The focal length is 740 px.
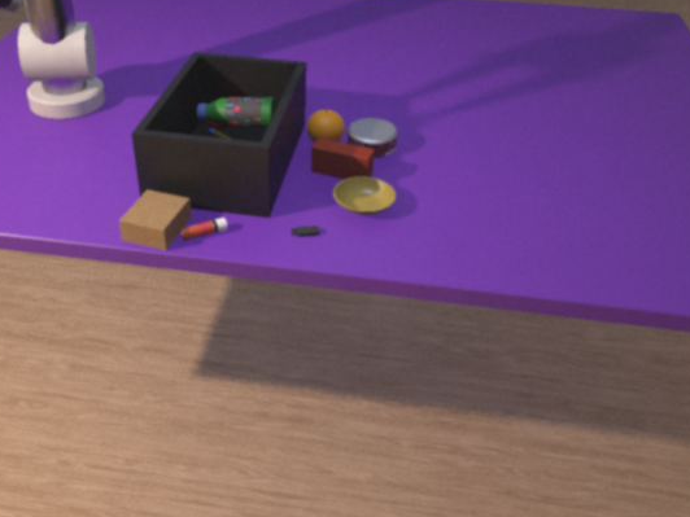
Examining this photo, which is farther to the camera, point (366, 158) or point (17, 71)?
point (17, 71)

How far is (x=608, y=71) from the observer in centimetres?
156.5

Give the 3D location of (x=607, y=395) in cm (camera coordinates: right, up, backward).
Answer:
(66.3, -34.5, -193.2)

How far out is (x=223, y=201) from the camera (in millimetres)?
1089

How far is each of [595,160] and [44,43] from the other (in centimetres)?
96.6

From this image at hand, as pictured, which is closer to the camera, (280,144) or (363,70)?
(280,144)

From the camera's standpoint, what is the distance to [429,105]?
1.407m

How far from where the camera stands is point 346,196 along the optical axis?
1.141 meters

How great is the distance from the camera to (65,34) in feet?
4.067

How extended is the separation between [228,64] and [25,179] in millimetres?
388

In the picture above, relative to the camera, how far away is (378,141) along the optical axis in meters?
1.224

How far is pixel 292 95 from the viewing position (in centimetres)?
115.8

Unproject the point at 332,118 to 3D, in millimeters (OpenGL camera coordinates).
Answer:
(-20, 235, -1232)

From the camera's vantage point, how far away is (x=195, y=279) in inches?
86.63

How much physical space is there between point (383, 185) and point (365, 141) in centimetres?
11.6

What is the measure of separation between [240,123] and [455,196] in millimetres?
370
